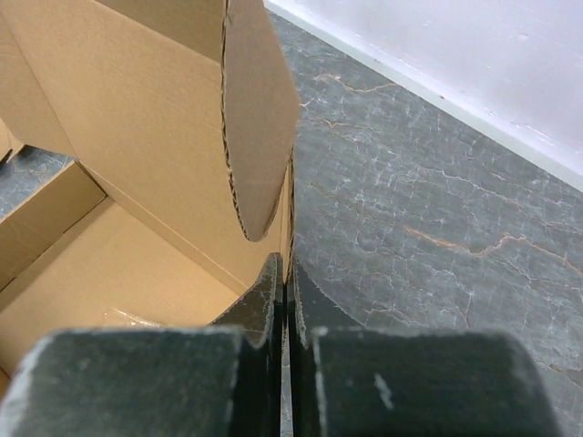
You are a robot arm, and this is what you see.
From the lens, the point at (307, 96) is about 46 cm away.
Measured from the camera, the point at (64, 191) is 35 cm away.
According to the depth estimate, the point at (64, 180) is 35 cm from the camera.
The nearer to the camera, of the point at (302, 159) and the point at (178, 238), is the point at (178, 238).
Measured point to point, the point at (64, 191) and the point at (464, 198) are 42 cm apart.
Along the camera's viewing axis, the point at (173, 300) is 34 cm out.
